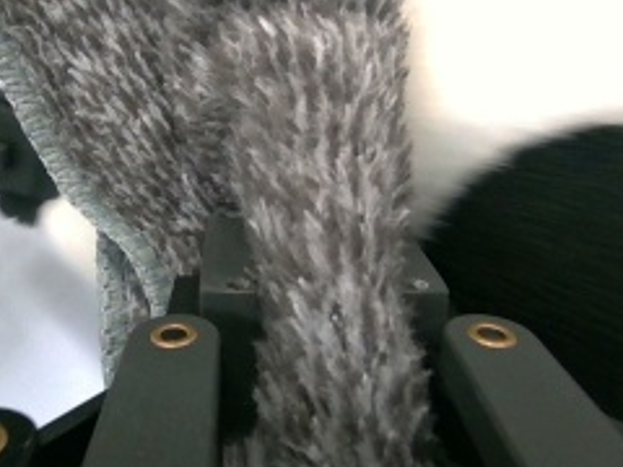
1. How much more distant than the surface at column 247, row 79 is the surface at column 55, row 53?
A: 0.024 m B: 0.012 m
A
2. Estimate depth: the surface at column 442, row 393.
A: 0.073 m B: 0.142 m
A
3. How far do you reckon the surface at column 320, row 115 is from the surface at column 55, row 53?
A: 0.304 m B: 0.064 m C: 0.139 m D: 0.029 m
B
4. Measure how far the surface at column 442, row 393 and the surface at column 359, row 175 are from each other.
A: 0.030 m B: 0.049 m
A
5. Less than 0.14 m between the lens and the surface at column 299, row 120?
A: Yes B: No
A
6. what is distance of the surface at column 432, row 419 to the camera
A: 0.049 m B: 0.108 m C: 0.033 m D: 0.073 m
D
